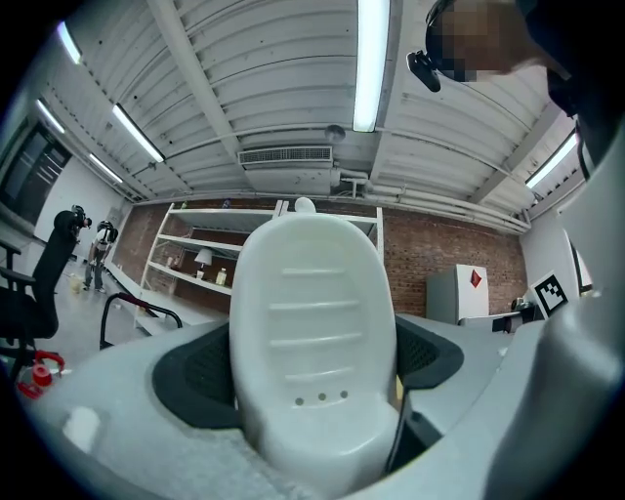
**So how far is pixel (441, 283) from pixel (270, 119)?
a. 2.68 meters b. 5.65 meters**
a. 2.68 meters

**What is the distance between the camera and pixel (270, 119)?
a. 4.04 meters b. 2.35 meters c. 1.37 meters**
c. 1.37 meters

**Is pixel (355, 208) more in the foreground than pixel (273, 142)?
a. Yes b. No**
b. No

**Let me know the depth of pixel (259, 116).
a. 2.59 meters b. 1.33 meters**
b. 1.33 meters

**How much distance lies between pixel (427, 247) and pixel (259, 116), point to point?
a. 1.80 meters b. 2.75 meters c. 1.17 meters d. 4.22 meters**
b. 2.75 meters

